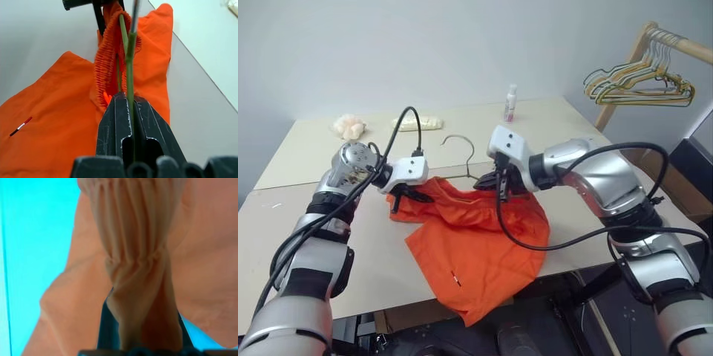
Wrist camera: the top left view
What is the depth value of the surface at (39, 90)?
approximately 0.238 m

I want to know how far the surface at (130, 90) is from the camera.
approximately 0.084 m

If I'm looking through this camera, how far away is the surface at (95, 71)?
approximately 0.142 m

